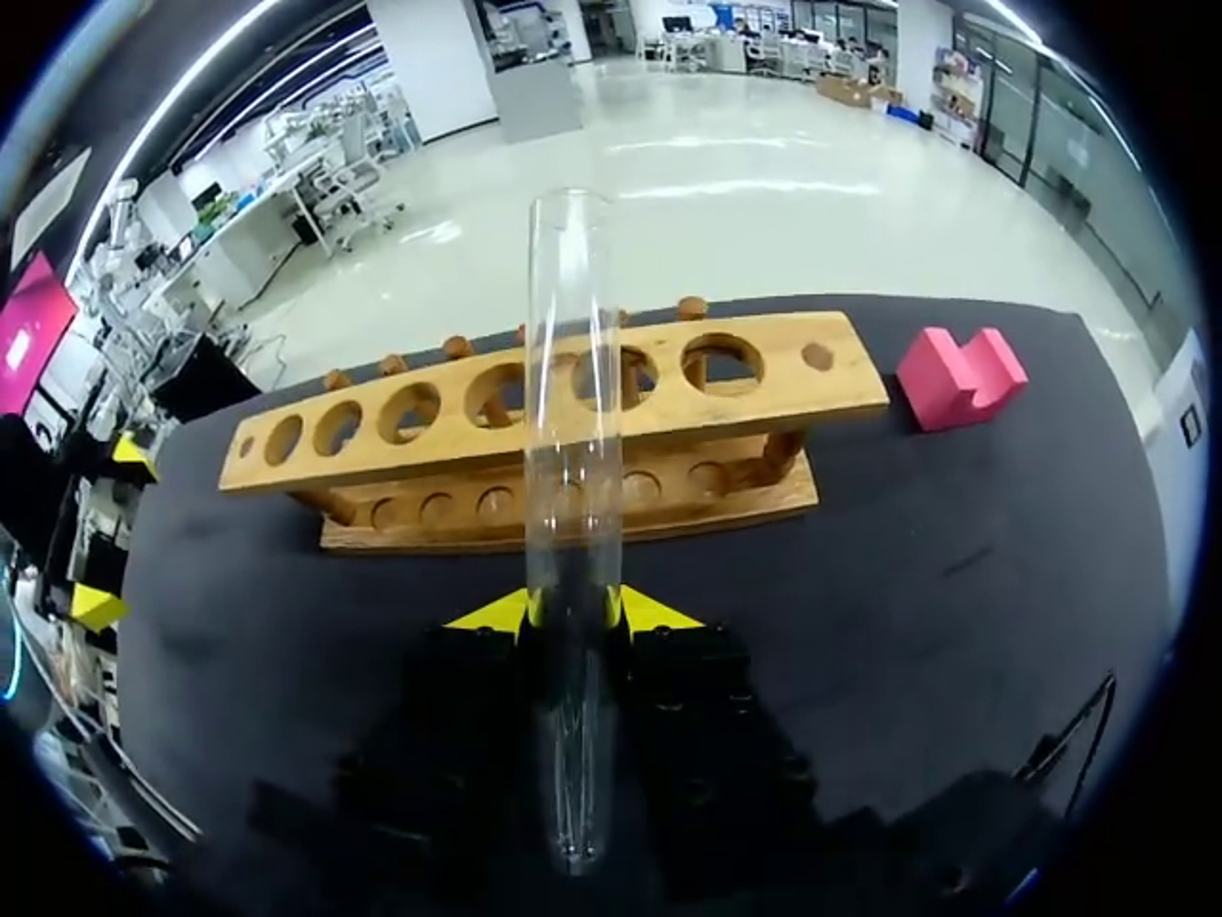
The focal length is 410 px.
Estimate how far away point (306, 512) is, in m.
0.200
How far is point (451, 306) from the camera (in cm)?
158.9
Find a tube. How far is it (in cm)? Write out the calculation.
Pixel: (575, 459)
Endpoints: (526, 533), (621, 533)
Size in pixels = 621 - 526 = 95 px
Physical size ≈ 2.4 cm
Distance from the camera = focal length · physical size / size in pixels = 410 · 2.4 / 95 = 10.4 cm
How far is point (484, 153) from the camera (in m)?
2.773
